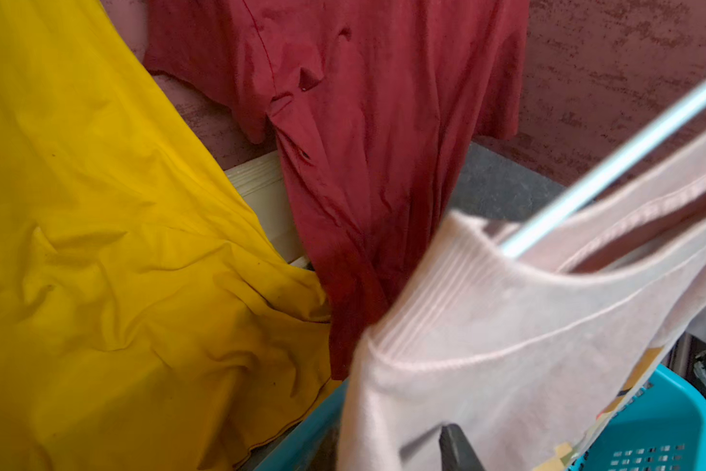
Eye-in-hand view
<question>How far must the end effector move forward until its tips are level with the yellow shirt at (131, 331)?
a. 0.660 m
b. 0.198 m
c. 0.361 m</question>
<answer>b</answer>
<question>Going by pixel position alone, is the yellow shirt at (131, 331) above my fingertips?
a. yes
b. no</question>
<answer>a</answer>
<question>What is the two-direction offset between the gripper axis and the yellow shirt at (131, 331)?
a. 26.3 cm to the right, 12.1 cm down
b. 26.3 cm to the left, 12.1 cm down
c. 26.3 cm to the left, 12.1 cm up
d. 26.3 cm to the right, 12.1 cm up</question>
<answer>b</answer>
